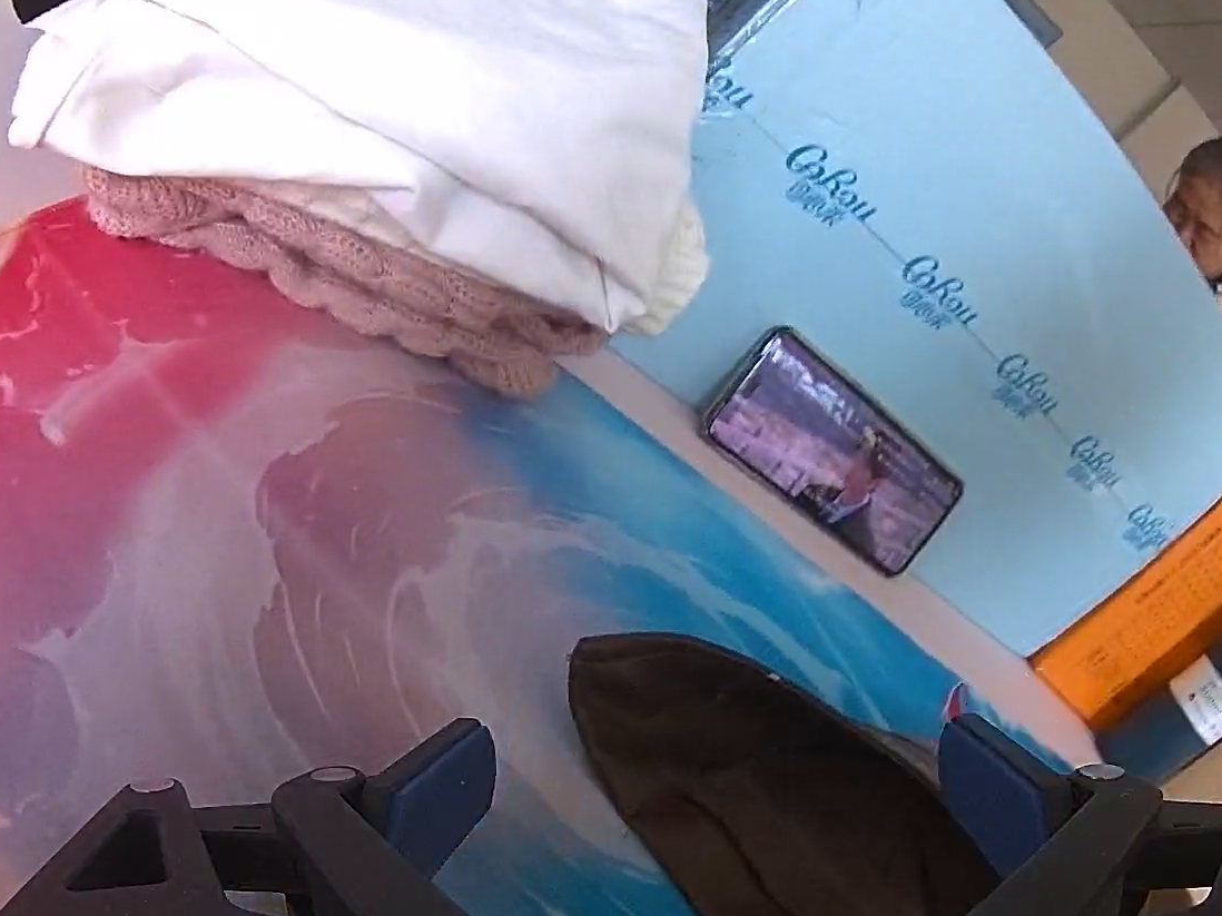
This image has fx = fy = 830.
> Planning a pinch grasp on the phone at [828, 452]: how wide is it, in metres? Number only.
0.08
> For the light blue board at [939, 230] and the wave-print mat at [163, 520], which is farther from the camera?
light blue board
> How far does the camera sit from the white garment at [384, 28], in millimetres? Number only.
185
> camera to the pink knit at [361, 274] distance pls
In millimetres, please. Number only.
238
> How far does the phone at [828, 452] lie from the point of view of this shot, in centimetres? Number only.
46
